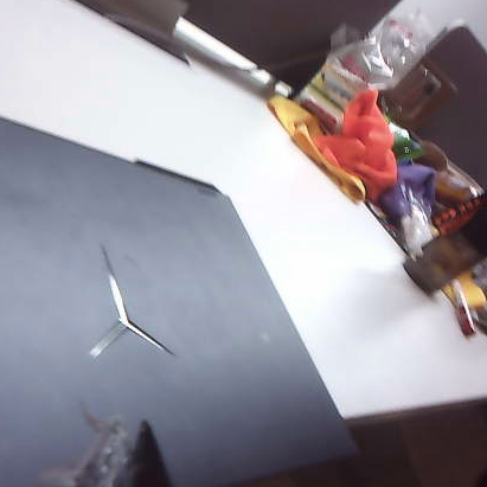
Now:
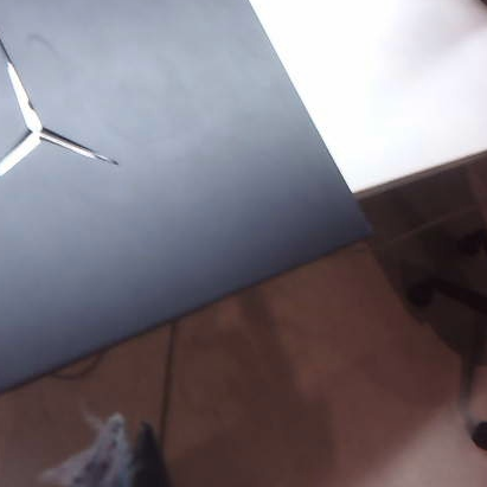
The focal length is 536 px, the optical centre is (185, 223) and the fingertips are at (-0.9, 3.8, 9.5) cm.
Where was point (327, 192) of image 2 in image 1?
[322, 408]
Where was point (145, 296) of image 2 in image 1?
[194, 466]
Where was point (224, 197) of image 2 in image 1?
[248, 396]
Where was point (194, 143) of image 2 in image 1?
[227, 351]
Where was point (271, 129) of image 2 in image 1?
[279, 350]
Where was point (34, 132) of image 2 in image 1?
[123, 322]
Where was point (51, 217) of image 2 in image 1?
[132, 388]
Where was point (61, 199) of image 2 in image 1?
[138, 375]
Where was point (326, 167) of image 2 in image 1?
[319, 387]
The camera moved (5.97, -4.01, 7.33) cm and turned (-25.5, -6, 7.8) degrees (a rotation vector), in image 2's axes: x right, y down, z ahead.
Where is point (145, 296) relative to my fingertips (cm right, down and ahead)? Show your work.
In image 1: (194, 466)
Lens distortion: small
Corrected for the turn = (194, 466) rotated by (25.5, 6, -7.8) degrees = (263, 207)
Shift in x = 263 - 145 = 118 px
Pixels from centre = 263 - 185 = 78 px
Depth = (focal length · move right - pixels from centre · move ahead) / shift = (536 · 5.97 - 78 · 7.33) / 118 = (3199.92 - 571.74) / 118 = 2628.18 / 118 = 22.3 cm
Right of the camera = (x - centre x) · depth / focal length = (145 - 185) · 22.3 / 536 = -1.7 cm
Down from the camera = (y - centre y) · depth / focal length = (296 - 223) · 22.3 / 536 = 3.0 cm
From the fingertips = (right, down, depth) - fingertips = (-1.7, 3.0, 22.3) - (-0.9, 3.8, 9.5) = (-0.8, -0.8, 12.8) cm
Between the fingers? no
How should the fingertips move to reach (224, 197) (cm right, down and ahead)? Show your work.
In image 1: (248, 396)
Lens distortion: small
Corrected for the turn = (248, 396) rotated by (25.5, 6, -7.8) degrees = (310, 139)
Shift in x = 310 - 224 = 86 px
Pixels from centre = 310 - 185 = 125 px
Depth = (focal length · move right - pixels from centre · move ahead) / shift = (536 · 5.97 - 125 · 7.33) / 86 = (3199.92 - 916.25) / 86 = 2283.67 / 86 = 26.6 cm
Right of the camera = (x - centre x) · depth / focal length = (224 - 185) · 26.6 / 536 = 1.9 cm
Down from the camera = (y - centre y) · depth / focal length = (197 - 223) · 26.6 / 536 = -1.3 cm
From the fingertips = (right, down, depth) - fingertips = (1.9, -1.3, 26.6) - (-0.9, 3.8, 9.5) = (2.8, -5.1, 17.1) cm
Between the fingers? no
